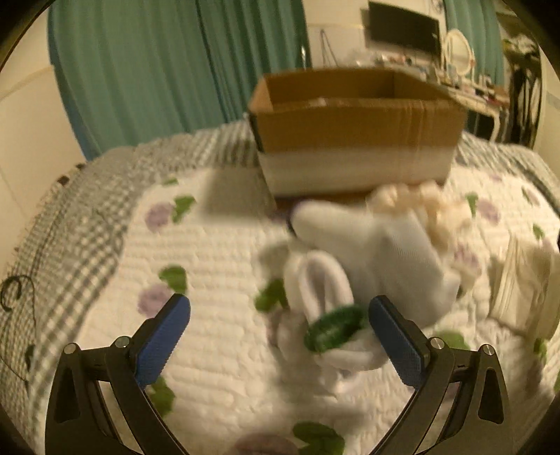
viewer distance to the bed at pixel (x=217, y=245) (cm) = 20.3
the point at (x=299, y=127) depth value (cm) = 15.1
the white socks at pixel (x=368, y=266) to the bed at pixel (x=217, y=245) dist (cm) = 14.1
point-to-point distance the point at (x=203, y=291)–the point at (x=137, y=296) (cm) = 8.2
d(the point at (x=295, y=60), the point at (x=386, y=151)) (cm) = 200.8
